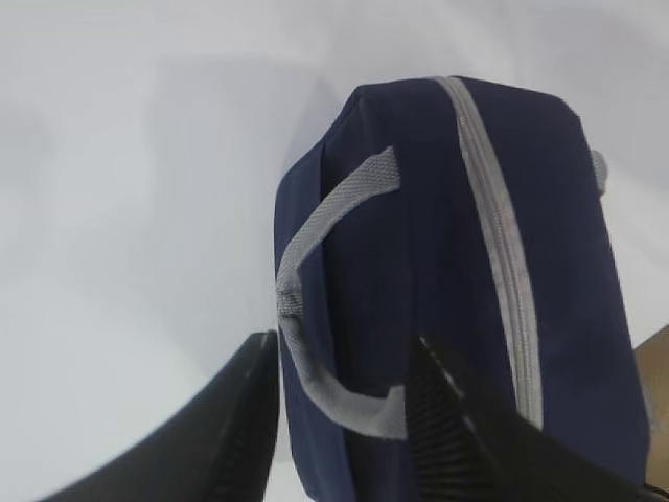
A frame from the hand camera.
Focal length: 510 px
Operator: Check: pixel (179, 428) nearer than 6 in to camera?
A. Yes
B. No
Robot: A.
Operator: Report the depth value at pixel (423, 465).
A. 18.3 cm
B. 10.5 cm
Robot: B.
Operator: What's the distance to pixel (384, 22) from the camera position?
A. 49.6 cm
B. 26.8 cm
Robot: A.
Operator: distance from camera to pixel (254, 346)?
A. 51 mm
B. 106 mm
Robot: B.
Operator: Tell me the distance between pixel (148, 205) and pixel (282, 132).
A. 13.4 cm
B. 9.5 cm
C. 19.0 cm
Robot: A.
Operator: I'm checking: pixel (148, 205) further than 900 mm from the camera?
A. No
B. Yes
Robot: A.
